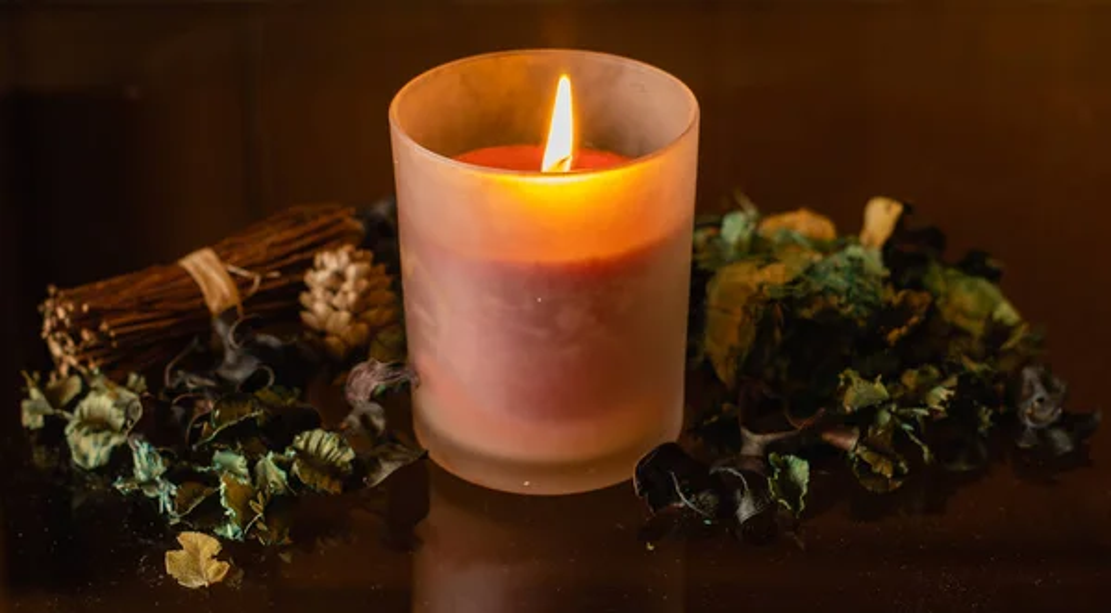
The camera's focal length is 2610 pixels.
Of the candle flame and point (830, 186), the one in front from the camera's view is the candle flame.
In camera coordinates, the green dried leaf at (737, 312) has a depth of 0.711 m.
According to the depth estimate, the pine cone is 0.719 m from the camera.
